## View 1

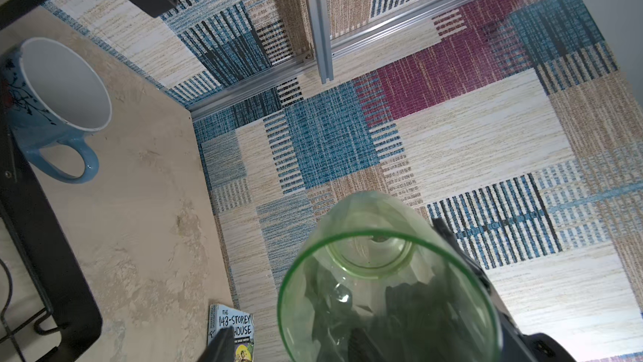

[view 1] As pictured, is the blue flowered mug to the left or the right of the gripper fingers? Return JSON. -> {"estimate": "left"}
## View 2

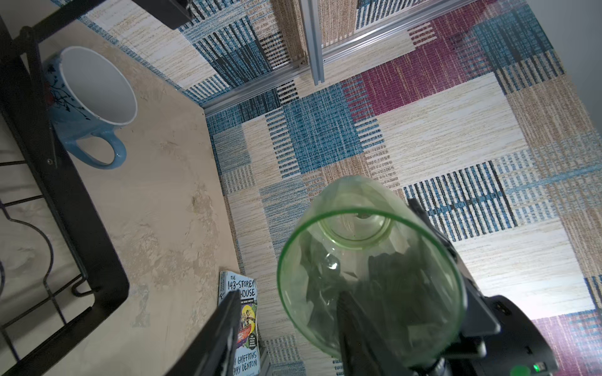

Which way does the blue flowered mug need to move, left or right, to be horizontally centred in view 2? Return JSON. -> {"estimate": "right"}
